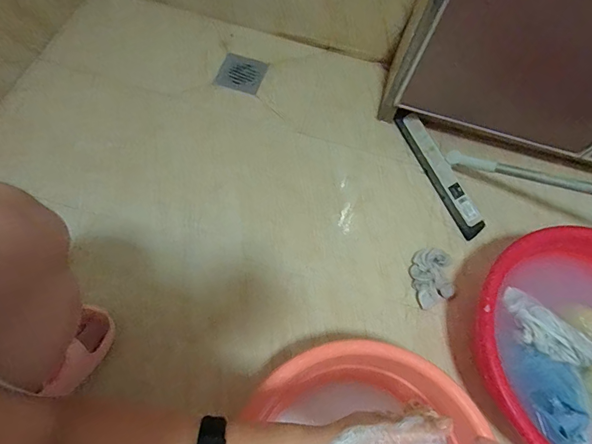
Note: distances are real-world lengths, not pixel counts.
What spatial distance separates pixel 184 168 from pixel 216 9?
0.410 metres

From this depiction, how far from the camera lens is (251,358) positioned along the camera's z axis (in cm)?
59.8

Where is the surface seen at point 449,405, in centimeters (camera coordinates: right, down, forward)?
(19.6, 23.5, 47.2)

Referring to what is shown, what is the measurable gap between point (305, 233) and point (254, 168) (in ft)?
0.567

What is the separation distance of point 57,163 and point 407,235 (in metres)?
0.721

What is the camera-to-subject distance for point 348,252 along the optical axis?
675mm

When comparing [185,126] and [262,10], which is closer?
[185,126]

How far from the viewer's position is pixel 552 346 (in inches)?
21.43

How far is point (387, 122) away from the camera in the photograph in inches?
30.57

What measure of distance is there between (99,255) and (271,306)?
0.305 m

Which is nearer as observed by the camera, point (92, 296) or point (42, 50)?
point (92, 296)

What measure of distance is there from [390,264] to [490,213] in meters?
0.236

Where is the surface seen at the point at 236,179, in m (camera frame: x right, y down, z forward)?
(-0.118, -0.083, 0.731)

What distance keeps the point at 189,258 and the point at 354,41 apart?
1.956 ft

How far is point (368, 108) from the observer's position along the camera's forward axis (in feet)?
2.618

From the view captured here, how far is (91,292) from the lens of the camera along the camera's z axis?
2.027 feet

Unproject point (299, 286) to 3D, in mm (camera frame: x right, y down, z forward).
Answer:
(6, 112, 645)

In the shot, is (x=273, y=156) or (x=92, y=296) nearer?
(x=92, y=296)

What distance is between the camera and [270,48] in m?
0.859

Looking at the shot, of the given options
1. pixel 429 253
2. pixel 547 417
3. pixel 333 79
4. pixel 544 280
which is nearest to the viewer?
pixel 547 417

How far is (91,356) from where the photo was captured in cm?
55.2

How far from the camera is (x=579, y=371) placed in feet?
1.771

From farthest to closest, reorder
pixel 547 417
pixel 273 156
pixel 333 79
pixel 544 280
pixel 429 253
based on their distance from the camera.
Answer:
1. pixel 333 79
2. pixel 273 156
3. pixel 429 253
4. pixel 544 280
5. pixel 547 417
